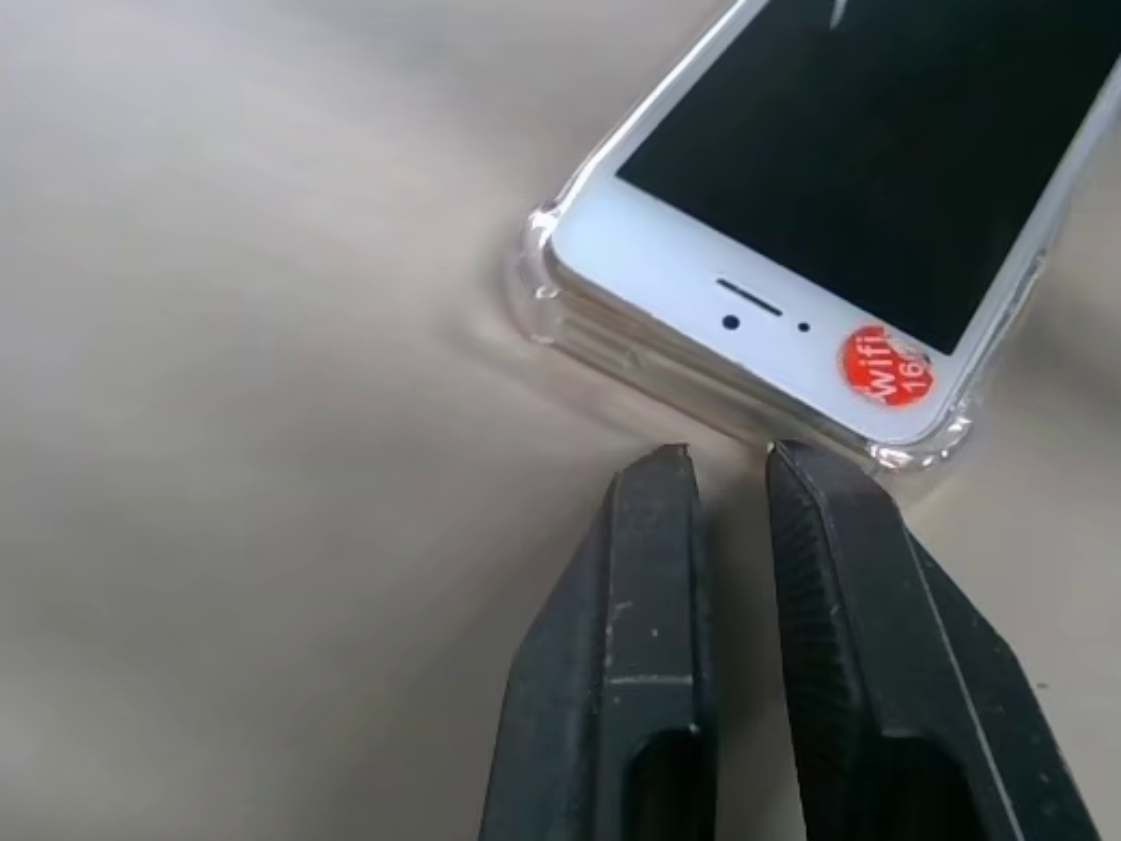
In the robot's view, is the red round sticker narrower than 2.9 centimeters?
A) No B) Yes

B

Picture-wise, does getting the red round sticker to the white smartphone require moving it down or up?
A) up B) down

A

